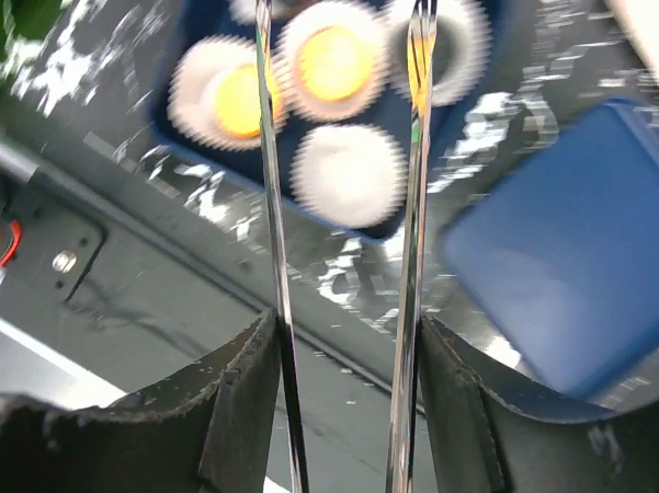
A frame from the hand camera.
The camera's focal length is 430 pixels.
Report the distance the flat blue square near [570, 241] lies ahead of the fingertips along the gripper's heading. A rough figure will do. Reply in plain English. -> That'd be 15 cm.
How far do the fingertips need to slide left or right to match up with the flat blue square near [570, 241]? A rough figure will do. Reply in plain English. -> About 17 cm right.
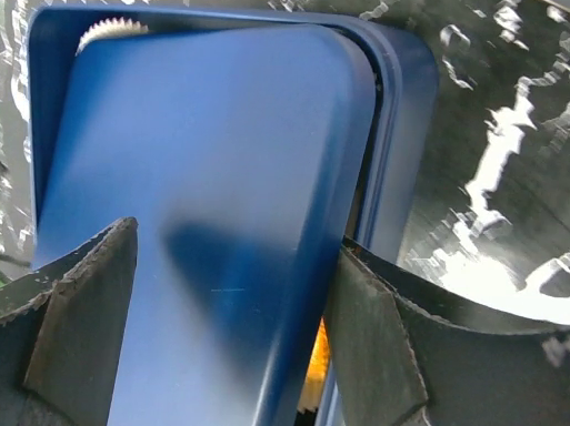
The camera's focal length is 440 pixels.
How far do the fingertips need to slide left or right to match up with the orange cookie near [316, 377]? A rough figure will do. Reply in plain English. -> About 3 cm right.
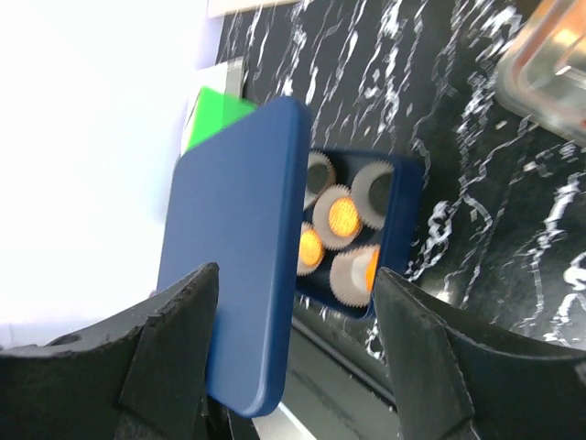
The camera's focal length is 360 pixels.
How far do the fingertips need to slide left or right to match up with the lid near [238, 275]? A rough figure will do. Reply in plain English. -> About 3 cm left.
